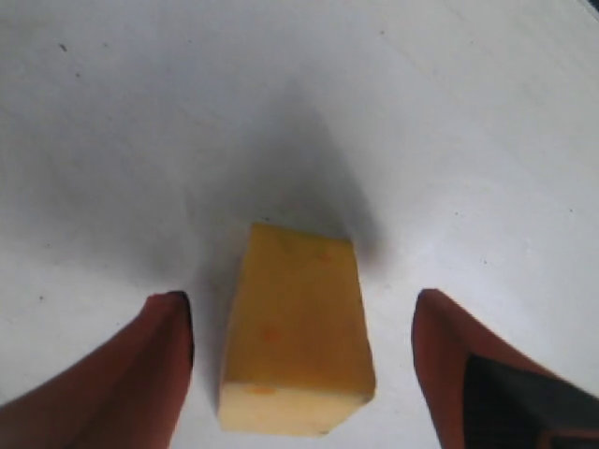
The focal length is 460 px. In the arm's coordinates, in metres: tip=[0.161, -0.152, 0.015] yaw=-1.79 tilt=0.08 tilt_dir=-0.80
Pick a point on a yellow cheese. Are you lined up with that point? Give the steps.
Yellow cheese: pixel (298, 373)
Where the gripper would land: (304, 326)
Gap right in the image ≈ -0.003 m
Gap up in the image ≈ 0.001 m
Image right, in the arm's axes = (cos(yaw), sin(yaw)) = (cos(-1.79), sin(-1.79)) = (-0.217, -0.976)
Image up, in the arm's axes = (-sin(yaw), cos(yaw)) = (0.976, -0.217)
Move = gap right × image right + gap up × image up = -0.003 × (-0.217, -0.976) + 0.001 × (0.976, -0.217) = (0.002, 0.003) m
New position = tip + move = (0.161, -0.152) + (0.002, 0.003) = (0.163, -0.149) m
Distance to move = √(0.002² + 0.003²) = 0.004 m
Lined up (within 0.02 m)? 0.004 < 0.02, so yes
